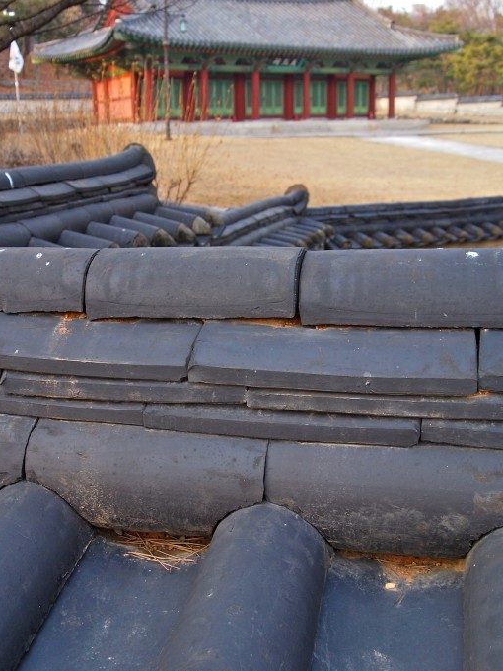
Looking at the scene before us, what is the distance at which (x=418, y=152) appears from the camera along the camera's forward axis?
72.8 ft

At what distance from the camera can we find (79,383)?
4.74 ft

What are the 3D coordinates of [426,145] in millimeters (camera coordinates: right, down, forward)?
(5600, -6089, 24492)

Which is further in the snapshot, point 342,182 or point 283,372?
point 342,182

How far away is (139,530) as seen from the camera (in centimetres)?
142

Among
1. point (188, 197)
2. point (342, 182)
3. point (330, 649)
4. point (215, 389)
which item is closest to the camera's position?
point (330, 649)

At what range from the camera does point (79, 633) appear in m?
1.23

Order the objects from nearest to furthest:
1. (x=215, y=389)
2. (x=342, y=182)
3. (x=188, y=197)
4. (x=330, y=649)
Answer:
(x=330, y=649), (x=215, y=389), (x=188, y=197), (x=342, y=182)

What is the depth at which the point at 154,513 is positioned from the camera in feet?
4.56

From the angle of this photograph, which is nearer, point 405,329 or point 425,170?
point 405,329

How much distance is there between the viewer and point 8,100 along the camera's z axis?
2273cm

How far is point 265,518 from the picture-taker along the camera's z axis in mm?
1304

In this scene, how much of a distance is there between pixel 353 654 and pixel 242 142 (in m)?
23.8

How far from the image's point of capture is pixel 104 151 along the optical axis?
972 centimetres

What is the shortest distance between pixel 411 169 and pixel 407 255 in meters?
17.6

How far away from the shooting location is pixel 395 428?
4.21 ft

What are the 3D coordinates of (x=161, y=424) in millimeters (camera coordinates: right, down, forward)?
(-168, 166, 1400)

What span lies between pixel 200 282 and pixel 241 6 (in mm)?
30990

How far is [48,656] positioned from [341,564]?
0.51 m

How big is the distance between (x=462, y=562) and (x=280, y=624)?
1.27 feet

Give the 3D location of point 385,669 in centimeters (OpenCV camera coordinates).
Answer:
(20, 49, 113)

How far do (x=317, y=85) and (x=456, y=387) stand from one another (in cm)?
3104

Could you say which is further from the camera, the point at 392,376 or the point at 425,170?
the point at 425,170
